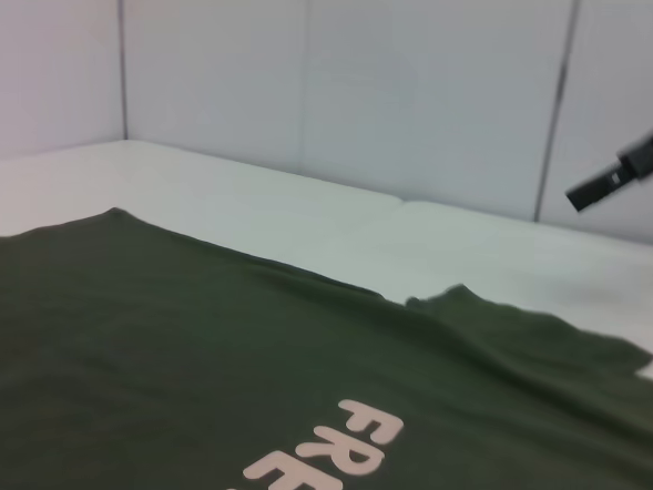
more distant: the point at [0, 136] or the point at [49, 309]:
the point at [0, 136]
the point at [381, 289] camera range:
0.63 m
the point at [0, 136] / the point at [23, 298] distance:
0.51 m
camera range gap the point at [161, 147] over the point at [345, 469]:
0.73 m
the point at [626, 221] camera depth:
0.79 m
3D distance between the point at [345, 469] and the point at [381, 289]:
0.26 m
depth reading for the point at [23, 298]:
0.57 m
